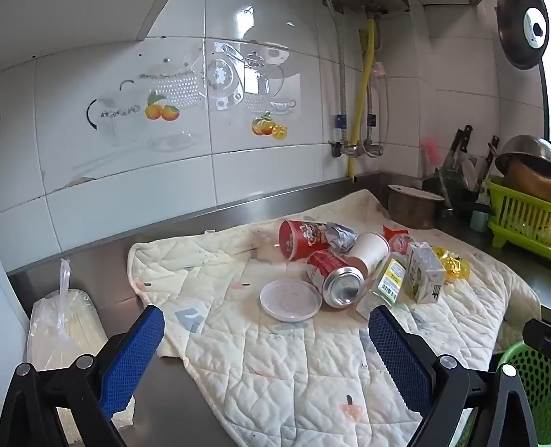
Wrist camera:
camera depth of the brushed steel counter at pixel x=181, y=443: 169 millimeters
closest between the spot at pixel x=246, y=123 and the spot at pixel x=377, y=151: The spot at pixel x=246, y=123
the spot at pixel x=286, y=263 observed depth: 512 millimeters
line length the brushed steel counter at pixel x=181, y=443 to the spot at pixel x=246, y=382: 106 millimeters
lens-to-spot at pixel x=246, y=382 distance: 247 millimeters
